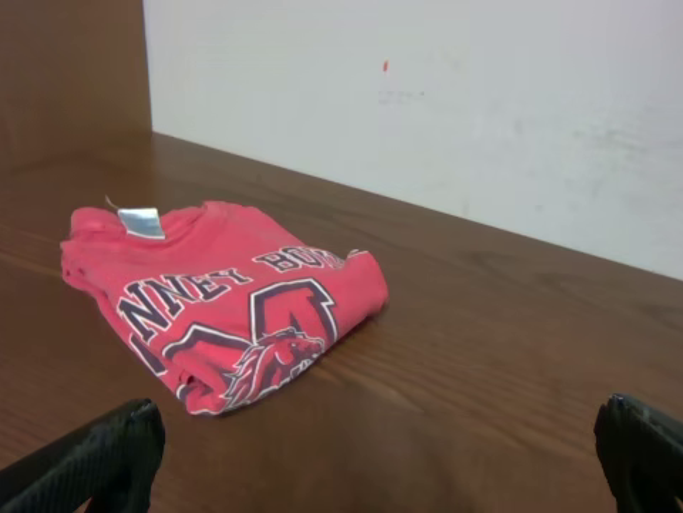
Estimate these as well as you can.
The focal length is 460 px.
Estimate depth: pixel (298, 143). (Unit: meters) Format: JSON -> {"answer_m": 0.686}
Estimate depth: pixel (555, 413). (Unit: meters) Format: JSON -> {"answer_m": 0.336}
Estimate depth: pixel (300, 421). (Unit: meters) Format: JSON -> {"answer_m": 0.311}
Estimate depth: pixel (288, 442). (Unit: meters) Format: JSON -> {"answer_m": 0.296}
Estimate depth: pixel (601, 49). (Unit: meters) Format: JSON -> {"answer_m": 0.490}
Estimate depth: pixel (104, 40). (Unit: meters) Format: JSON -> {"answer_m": 0.648}
